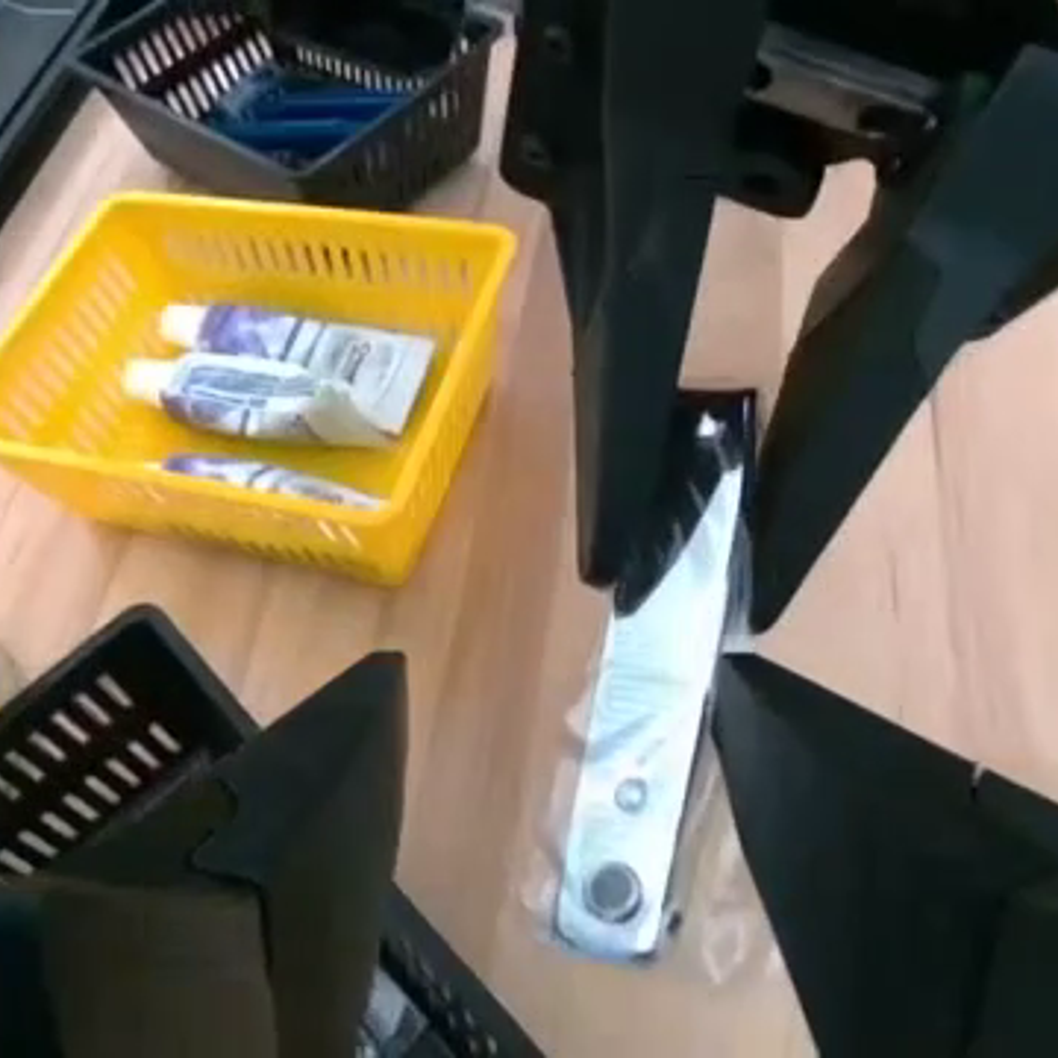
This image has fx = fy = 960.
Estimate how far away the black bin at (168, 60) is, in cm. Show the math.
Actual size ≈ 15.3 cm
Edge pixels: (105, 93), (480, 115)
Apparent size = sqrt((480 - 105)^2 + (115 - 93)^2) = 376 px
Distance = focal length * actual size / apparent size = 960 * 15.3 / 376 = 39.1 cm
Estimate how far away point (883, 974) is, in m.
0.071
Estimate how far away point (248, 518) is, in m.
0.269
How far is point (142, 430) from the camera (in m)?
0.337
